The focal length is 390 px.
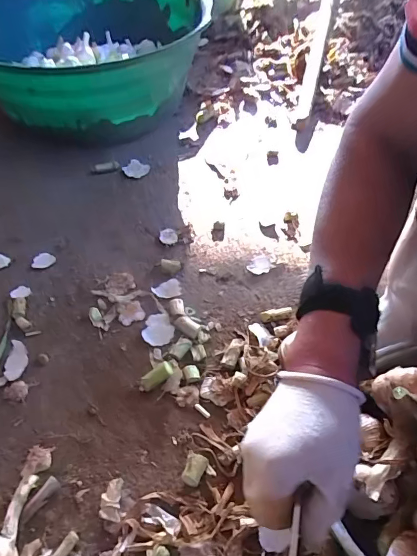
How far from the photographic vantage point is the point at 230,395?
47.9cm

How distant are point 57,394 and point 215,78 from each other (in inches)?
35.32

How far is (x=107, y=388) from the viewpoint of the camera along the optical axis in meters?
0.493

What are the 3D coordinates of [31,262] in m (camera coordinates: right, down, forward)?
(-0.286, -0.015, 0.658)

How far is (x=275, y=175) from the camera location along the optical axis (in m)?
0.846

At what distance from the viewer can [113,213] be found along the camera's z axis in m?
0.733

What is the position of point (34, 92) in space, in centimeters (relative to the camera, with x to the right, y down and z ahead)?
(-29.7, -30.1, 76.0)

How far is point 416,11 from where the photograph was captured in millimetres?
250

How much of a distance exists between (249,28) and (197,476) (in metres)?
1.200

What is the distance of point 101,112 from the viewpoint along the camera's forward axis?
2.712ft

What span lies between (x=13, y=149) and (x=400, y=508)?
0.933 metres

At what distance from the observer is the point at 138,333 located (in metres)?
0.555

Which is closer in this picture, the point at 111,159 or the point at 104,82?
the point at 104,82

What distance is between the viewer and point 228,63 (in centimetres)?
113.9

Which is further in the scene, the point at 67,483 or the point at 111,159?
the point at 111,159

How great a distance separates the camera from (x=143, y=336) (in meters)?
0.540

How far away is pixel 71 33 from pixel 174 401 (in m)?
1.005

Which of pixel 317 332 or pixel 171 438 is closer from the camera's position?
pixel 317 332

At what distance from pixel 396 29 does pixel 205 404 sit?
118.0 centimetres

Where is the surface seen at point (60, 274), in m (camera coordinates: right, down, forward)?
(-0.234, 0.004, 0.640)

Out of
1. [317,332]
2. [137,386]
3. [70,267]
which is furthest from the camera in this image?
[70,267]

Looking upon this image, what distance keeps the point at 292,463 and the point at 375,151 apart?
0.233 metres

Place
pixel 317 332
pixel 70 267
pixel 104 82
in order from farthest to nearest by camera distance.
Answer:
pixel 104 82 > pixel 70 267 > pixel 317 332
